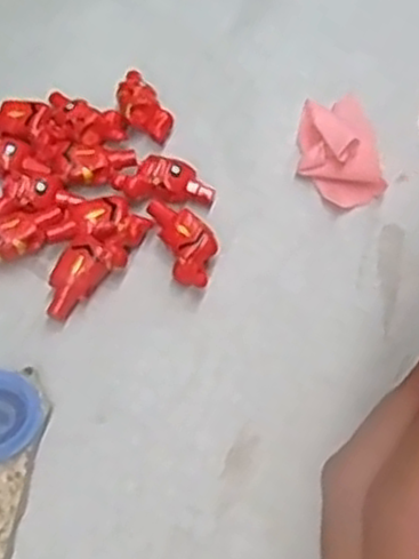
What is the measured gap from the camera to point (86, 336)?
29.0cm

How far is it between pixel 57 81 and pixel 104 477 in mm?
170

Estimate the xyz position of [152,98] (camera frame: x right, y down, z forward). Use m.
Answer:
(-0.023, -0.072, 0.328)

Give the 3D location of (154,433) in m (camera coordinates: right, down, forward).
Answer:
(-0.018, 0.051, 0.271)

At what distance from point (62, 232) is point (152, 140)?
0.194 ft

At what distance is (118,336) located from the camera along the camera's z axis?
0.951ft

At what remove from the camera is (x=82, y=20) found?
1.184ft

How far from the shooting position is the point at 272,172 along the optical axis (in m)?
0.324

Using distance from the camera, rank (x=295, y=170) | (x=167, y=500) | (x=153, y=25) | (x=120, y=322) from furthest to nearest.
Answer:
(x=153, y=25), (x=295, y=170), (x=120, y=322), (x=167, y=500)

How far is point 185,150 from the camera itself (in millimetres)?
330

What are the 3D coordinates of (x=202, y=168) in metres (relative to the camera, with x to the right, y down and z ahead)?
(-0.003, -0.044, 0.326)

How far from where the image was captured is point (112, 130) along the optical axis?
0.326m

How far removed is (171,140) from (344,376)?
122 mm

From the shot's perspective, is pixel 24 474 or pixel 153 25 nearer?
pixel 24 474

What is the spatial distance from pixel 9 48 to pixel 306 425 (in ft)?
0.684

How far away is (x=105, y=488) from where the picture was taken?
263mm

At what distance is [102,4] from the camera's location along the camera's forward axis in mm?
367

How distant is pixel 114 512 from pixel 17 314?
8.0 cm

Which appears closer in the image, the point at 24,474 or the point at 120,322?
the point at 24,474

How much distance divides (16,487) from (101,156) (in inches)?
4.96

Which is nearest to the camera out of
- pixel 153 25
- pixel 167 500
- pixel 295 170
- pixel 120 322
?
pixel 167 500

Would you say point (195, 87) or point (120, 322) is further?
point (195, 87)

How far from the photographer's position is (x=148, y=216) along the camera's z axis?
1.012 ft
